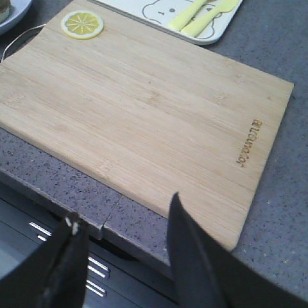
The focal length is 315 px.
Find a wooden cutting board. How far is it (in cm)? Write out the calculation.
Pixel: (134, 109)
Opposite edges: (27, 43), (263, 168)
Size in the image = √((263 - 27)² + (168 - 43)²) = 267 px
True size ≈ 32.3 cm
Distance from the camera = focal length · true size / size in the image = 315 · 32.3 / 267 = 38.1 cm
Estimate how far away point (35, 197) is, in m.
0.335
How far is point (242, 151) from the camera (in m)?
0.343
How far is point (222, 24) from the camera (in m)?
0.475
